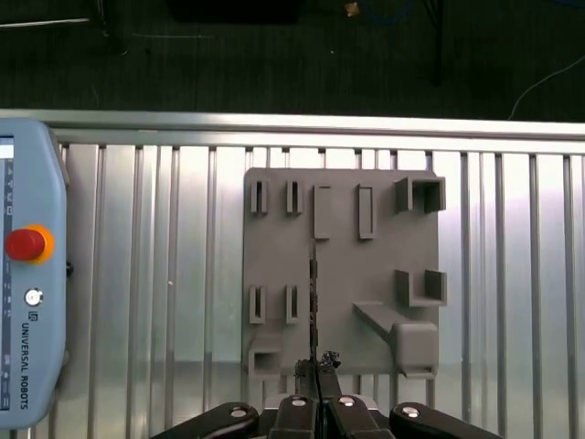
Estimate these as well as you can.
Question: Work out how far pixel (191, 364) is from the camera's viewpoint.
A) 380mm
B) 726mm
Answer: A) 380mm

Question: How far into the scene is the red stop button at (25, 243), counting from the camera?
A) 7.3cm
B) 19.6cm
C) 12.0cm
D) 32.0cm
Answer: D) 32.0cm

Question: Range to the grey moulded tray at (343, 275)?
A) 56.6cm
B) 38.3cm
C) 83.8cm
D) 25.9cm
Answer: B) 38.3cm

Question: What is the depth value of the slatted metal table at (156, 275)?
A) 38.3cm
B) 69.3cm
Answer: A) 38.3cm

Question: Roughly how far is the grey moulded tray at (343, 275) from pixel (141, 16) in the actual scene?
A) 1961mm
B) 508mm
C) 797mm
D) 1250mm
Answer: D) 1250mm

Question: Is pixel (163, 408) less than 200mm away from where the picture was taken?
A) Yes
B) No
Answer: B) No

